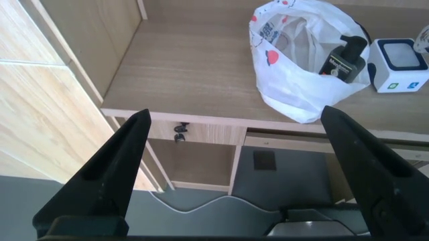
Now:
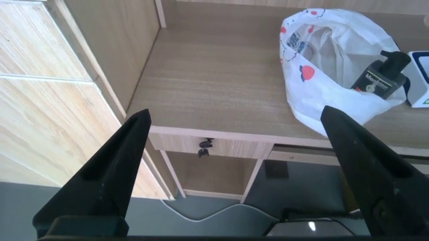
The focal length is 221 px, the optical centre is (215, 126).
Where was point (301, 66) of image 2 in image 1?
[266, 51]
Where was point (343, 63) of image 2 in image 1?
[315, 51]
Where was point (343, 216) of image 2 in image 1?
[330, 207]
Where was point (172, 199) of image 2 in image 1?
[161, 191]
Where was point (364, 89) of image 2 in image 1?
[329, 73]
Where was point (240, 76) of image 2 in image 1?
[216, 64]
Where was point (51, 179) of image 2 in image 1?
[41, 170]
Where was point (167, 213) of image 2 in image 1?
[157, 206]
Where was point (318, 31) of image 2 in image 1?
[293, 21]
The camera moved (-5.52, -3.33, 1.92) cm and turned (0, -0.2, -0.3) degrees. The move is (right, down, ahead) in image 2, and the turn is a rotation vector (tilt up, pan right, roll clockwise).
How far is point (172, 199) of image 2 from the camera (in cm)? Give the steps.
In image 1: (161, 191)
Lens distortion: small
Without the rotation = (161, 191) rotated by (0, 0.2, 0.3) degrees = (161, 191)
Shift in x = 161 - 172 = -11 px
Pixels from centre = 161 - 215 = -54 px
Depth = (focal length * move right - pixels from centre * move ahead) / shift = (221 * (-5.52) - (-54) * 1.92) / (-11) = (-1219.92 - (-103.68)) / (-11) = -1116.24 / (-11) = 101.5 cm
